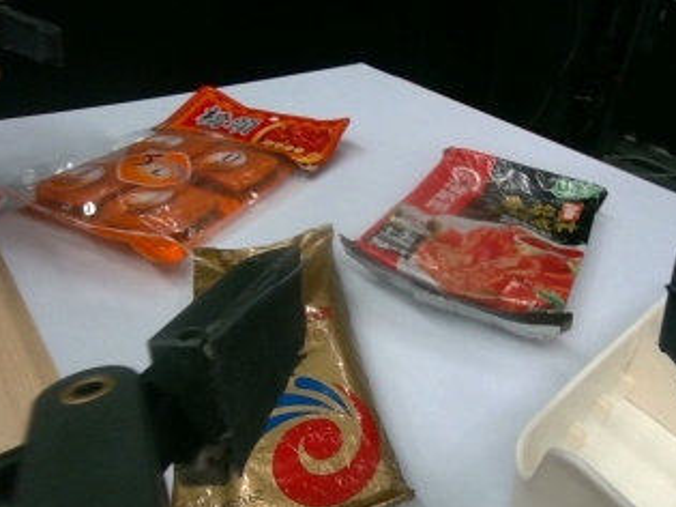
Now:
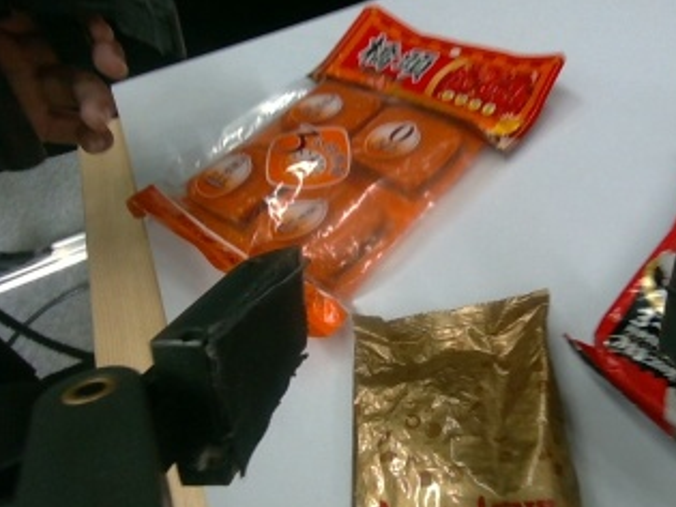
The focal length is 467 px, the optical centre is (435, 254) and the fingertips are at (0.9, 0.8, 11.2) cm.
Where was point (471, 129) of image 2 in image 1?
[285, 158]
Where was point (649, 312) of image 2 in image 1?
[390, 228]
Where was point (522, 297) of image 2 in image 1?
[315, 230]
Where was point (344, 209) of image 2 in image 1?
[186, 196]
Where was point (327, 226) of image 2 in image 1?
[171, 204]
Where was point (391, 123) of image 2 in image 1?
[224, 152]
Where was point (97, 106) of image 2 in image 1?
out of view
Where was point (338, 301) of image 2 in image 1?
[181, 244]
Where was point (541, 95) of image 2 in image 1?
[335, 140]
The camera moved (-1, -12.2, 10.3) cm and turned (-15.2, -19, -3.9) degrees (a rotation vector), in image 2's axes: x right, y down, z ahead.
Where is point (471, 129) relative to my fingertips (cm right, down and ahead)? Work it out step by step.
Same point in image 1: (285, 158)
Lens distortion: small
With the camera's turn undone = (285, 158) rotated by (15.2, 19, 3.9) degrees = (451, 20)
Shift in y = 20 - 129 = -109 px
Pixels from centre = 20 - 254 = -234 px
Depth = (focal length × move down - pixels from centre × move ahead) / shift = (467 × (-12.2) - (-234) × 10.3) / (-109) = (-5697.4 - (-2410.2)) / (-109) = -3287.2 / (-109) = 30.2 cm
Right of the camera = (x - centre x) × depth / focal length = (471 - 435) × 30.2 / 467 = 2.3 cm
Down from the camera = (y - centre y) × depth / focal length = (129 - 254) × 30.2 / 467 = -8.1 cm
Offset = (right, down, depth) - fingertips = (2.3, -8.1, 30.2) - (0.9, 0.8, 11.2) = (1.4, -8.9, 19.0) cm
Between the fingers? no
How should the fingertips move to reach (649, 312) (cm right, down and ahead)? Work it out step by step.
Same point in image 1: (390, 228)
Lens distortion: small
With the camera's turn undone = (390, 228) rotated by (15.2, 19, 3.9) degrees = (556, 98)
Shift in y = 98 - 312 = -214 px
Pixels from centre = 98 - 254 = -156 px
Depth = (focal length × move down - pixels from centre × move ahead) / shift = (467 × (-12.2) - (-156) × 10.3) / (-214) = (-5697.4 - (-1606.8)) / (-214) = -4090.6 / (-214) = 19.1 cm
Right of the camera = (x - centre x) × depth / focal length = (649 - 435) × 19.1 / 467 = 8.8 cm
Down from the camera = (y - centre y) × depth / focal length = (312 - 254) × 19.1 / 467 = 2.4 cm
Offset = (right, down, depth) - fingertips = (8.8, 2.4, 19.1) - (0.9, 0.8, 11.2) = (7.9, 1.6, 7.9) cm
Between the fingers? no
